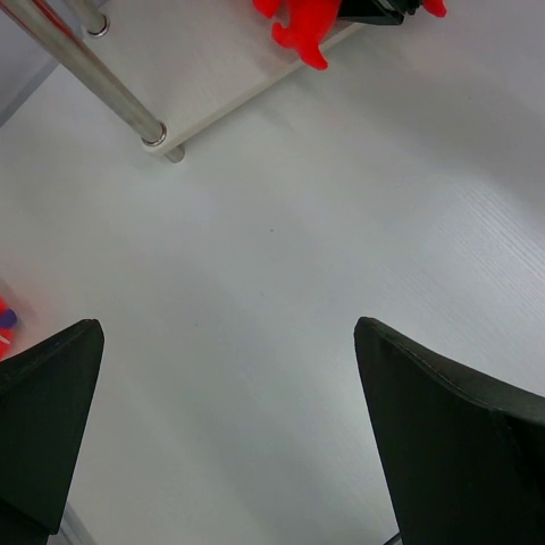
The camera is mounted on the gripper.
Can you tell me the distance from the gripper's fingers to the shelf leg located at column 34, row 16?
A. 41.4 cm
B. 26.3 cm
B. 26.3 cm
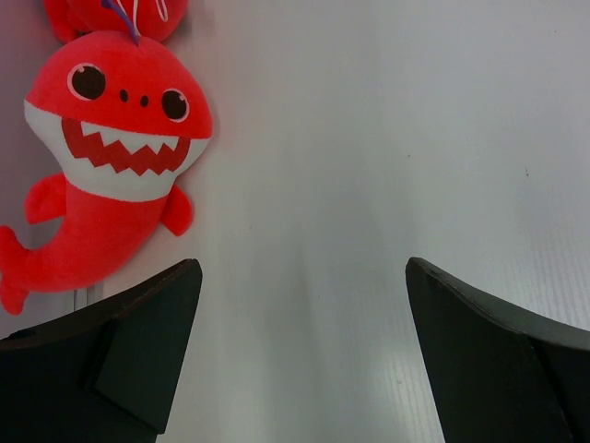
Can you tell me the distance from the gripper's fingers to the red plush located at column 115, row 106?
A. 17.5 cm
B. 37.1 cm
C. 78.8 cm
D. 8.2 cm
A. 17.5 cm
